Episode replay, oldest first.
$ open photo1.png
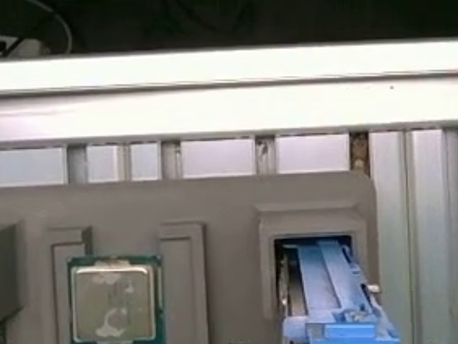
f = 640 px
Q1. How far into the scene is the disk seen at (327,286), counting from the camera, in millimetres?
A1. 180 mm

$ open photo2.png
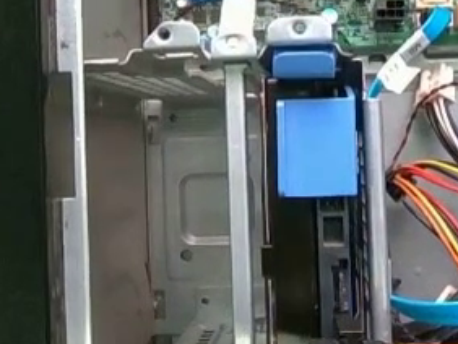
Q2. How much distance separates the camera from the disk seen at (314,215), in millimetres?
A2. 177 mm

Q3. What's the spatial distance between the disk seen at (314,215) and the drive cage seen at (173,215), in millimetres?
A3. 169 mm

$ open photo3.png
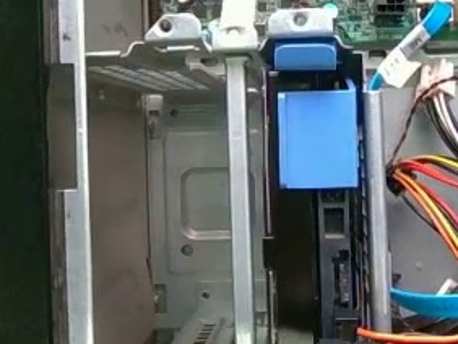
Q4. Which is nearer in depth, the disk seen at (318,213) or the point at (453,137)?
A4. The disk seen at (318,213)

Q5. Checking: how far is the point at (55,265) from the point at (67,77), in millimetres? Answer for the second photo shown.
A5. 48 mm

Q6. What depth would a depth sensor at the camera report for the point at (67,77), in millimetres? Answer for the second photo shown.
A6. 169 mm

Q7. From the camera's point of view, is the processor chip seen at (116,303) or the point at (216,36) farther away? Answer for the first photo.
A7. The point at (216,36)

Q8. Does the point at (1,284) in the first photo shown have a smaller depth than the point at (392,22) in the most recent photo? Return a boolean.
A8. True

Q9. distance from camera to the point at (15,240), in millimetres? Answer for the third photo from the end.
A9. 275 mm

